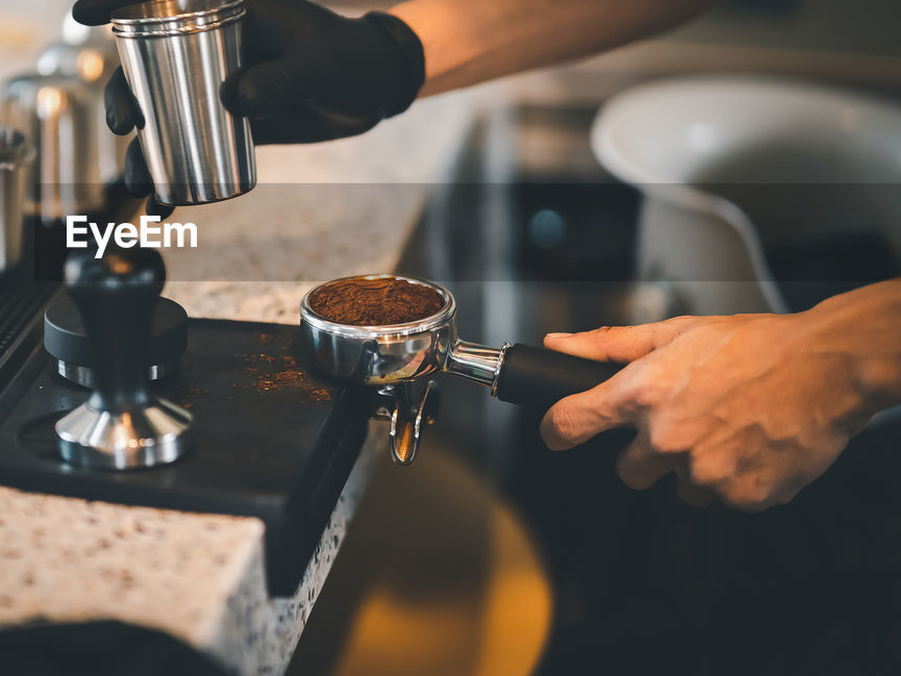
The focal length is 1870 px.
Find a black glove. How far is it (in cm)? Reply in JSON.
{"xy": [282, 69], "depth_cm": 86.1}
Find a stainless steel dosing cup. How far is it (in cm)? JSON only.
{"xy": [188, 93], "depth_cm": 81.9}
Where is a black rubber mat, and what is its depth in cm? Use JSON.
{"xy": [233, 439], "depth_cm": 80.0}
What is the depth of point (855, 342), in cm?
82.6
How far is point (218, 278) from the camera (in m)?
1.000
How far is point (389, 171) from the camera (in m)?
1.144
